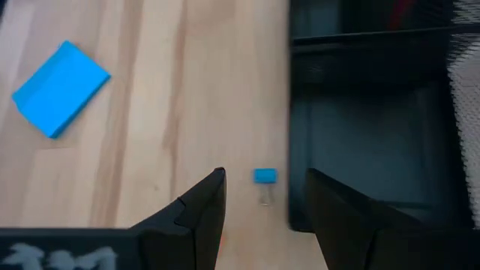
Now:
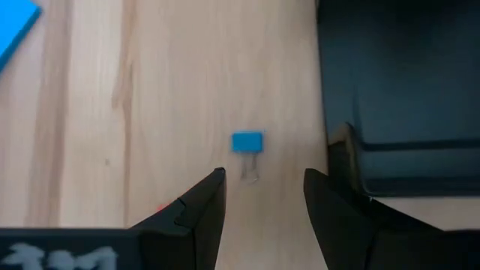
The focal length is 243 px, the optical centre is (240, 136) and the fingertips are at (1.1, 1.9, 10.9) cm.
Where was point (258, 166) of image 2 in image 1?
[272, 194]
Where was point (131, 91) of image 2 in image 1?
[177, 136]
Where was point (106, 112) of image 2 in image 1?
[157, 150]
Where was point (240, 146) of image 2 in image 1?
[260, 178]
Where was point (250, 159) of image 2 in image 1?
[267, 189]
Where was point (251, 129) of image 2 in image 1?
[266, 167]
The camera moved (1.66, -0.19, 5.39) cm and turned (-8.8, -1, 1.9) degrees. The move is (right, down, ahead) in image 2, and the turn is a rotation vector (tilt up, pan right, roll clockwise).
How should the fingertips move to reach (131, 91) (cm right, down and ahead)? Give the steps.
In image 1: (177, 136)
Lens distortion: small
Without the rotation = (177, 136) rotated by (8.8, 1, -1.9) degrees = (180, 101)
Parallax in x = 180 - 131 = 49 px
Pixels from centre = 180 - 240 = -60 px
Depth = (focal length * move right - pixels from centre * move ahead) / parallax = (243 * 1.66 - (-60) * 5.39) / 49 = (403.38 - (-323.4)) / 49 = 726.78 / 49 = 14.8 cm
Right of the camera = (x - centre x) * depth / focal length = (131 - 240) * 14.8 / 243 = -6.6 cm
Down from the camera = (y - centre y) * depth / focal length = (91 - 136) * 14.8 / 243 = -2.7 cm
Offset = (right, down, depth) - fingertips = (-6.6, -2.7, 14.8) - (1.1, 1.9, 10.9) = (-7.7, -4.6, 3.9) cm
Between the fingers? no
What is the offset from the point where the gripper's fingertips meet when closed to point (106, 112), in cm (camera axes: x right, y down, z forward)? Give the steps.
In image 1: (157, 150)
Lens distortion: small
Without the rotation = (157, 150) rotated by (8.8, 1, -1.9) degrees = (161, 115)
Parallax in x = 161 - 106 = 55 px
Pixels from centre = 161 - 240 = -79 px
Depth = (focal length * move right - pixels from centre * move ahead) / parallax = (243 * 1.66 - (-79) * 5.39) / 55 = (403.38 - (-425.81)) / 55 = 829.19 / 55 = 15.1 cm
Right of the camera = (x - centre x) * depth / focal length = (106 - 240) * 15.1 / 243 = -8.3 cm
Down from the camera = (y - centre y) * depth / focal length = (112 - 136) * 15.1 / 243 = -1.5 cm
Offset = (right, down, depth) - fingertips = (-8.3, -1.5, 15.1) - (1.1, 1.9, 10.9) = (-9.4, -3.4, 4.2) cm
Between the fingers? no
